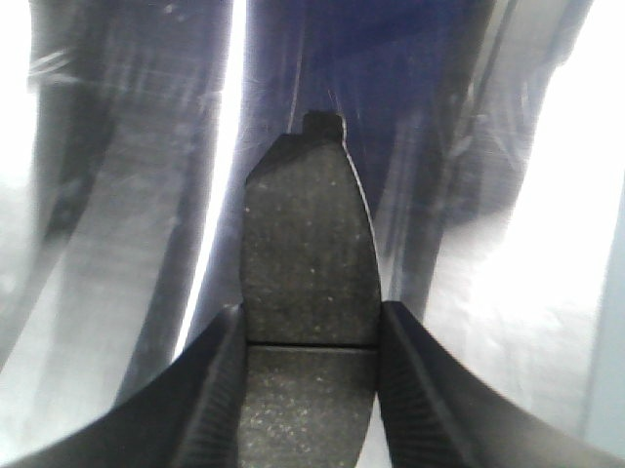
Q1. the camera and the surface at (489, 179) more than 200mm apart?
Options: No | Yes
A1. Yes

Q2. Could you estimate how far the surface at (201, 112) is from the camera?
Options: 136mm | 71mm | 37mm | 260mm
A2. 260mm

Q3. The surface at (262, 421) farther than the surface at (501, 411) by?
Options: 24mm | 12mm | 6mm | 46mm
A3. 46mm

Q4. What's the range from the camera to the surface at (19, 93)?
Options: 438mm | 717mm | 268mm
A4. 268mm

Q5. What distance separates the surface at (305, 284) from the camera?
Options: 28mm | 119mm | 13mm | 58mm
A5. 119mm

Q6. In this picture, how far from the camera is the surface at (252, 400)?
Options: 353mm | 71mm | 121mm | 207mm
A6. 121mm

